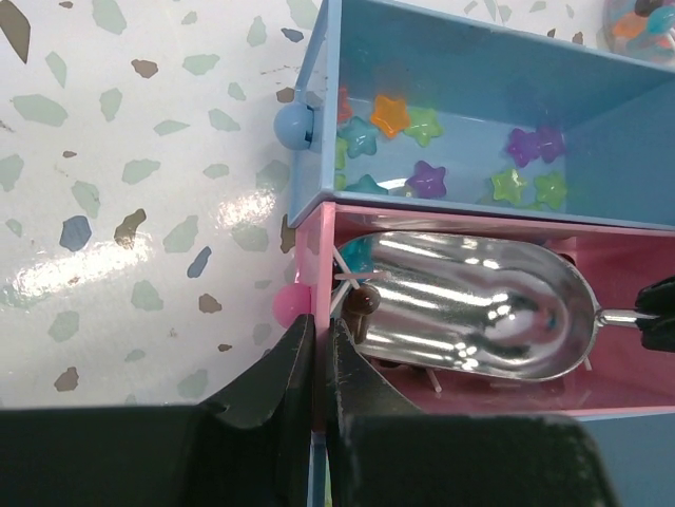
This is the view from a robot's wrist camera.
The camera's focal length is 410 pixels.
The shiny metal scoop located at column 502, row 308 lies to the gripper's right.
Ignoring sideways offset, the shiny metal scoop located at column 502, row 308 is ahead of the fingertips along the tool axis by 1.6 cm.
The lateral offset of the pink box located at column 629, row 379 from the gripper fingertips is 14.3 cm right.
Straight-line range from the fingertips to the blue box located at column 490, row 79: 14.1 cm.
